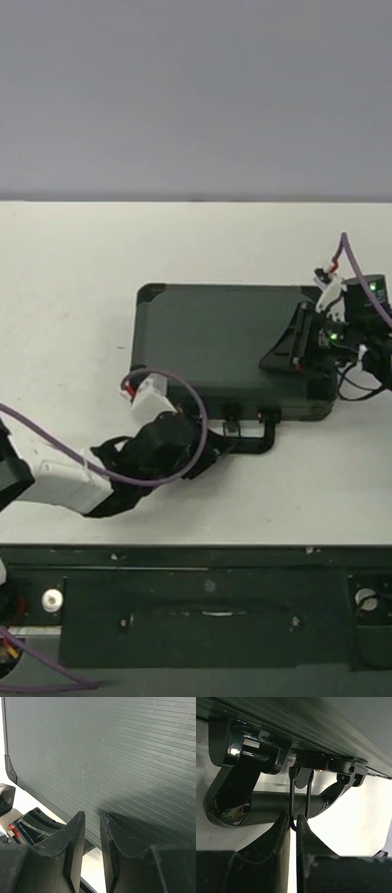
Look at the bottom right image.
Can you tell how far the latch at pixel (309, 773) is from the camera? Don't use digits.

fourteen centimetres

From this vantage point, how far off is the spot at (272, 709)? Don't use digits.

five centimetres

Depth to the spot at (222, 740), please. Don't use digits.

seven centimetres

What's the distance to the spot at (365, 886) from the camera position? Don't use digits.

three centimetres

